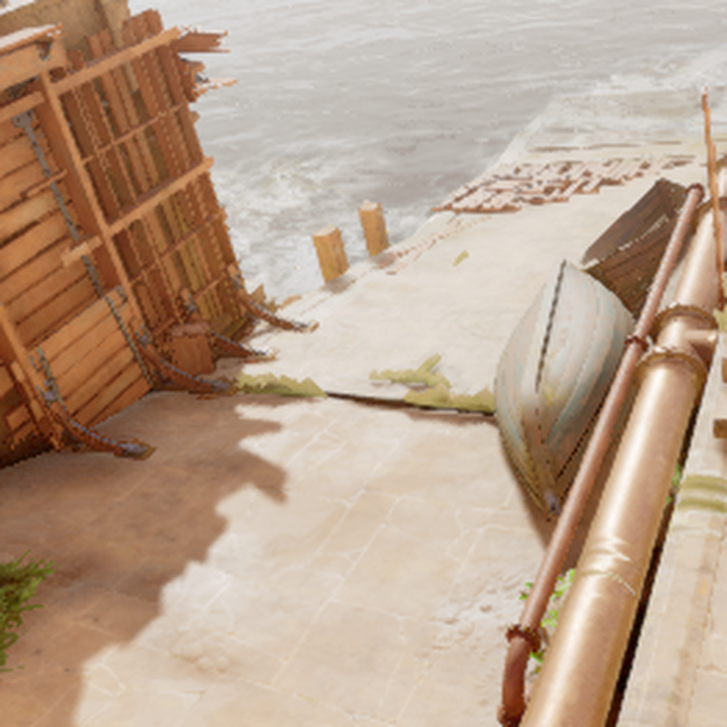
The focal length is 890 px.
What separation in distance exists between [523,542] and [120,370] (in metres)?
6.47

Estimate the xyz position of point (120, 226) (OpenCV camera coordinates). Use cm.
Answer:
(-328, -182, 1238)

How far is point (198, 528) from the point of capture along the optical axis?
959 cm

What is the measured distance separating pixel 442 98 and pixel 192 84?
2524cm

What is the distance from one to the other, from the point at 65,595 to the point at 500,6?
48359 millimetres

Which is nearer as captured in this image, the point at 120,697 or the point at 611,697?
the point at 611,697

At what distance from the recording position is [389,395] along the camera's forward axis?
38.5 feet

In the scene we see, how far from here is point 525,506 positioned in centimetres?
900

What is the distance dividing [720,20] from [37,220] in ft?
117

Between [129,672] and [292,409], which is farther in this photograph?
[292,409]

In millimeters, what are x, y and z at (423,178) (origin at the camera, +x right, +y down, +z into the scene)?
(1984, -5909, 29430)

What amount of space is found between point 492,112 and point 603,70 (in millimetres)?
5374

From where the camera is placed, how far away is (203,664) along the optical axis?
25.3 feet

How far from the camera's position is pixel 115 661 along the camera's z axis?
25.5 ft

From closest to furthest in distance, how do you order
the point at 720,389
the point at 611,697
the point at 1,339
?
the point at 611,697, the point at 720,389, the point at 1,339

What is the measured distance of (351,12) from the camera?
5849cm

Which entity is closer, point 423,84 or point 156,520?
point 156,520

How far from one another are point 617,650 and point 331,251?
39.3 feet

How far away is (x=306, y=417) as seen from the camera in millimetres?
11391

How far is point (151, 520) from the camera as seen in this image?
32.2 ft

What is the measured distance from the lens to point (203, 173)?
1410 cm

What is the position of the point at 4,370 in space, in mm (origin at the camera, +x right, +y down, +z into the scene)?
(-4379, 121, 11033)

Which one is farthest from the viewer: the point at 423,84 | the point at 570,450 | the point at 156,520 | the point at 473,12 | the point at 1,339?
the point at 473,12
